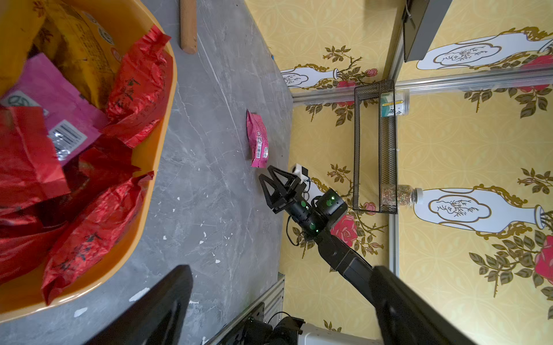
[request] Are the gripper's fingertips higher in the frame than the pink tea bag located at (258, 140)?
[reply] No.
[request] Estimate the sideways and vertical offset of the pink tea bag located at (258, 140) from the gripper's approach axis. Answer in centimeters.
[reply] Go 4.7 cm left and 7.2 cm down.
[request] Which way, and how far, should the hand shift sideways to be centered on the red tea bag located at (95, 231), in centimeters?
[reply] Approximately 13.1 cm left.
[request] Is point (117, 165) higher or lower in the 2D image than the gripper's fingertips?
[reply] Point (117, 165) is higher in the 2D image.
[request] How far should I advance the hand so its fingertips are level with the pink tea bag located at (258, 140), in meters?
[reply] Around 0.392 m forward.
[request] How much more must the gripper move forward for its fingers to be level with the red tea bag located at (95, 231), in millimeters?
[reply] 41 mm forward.
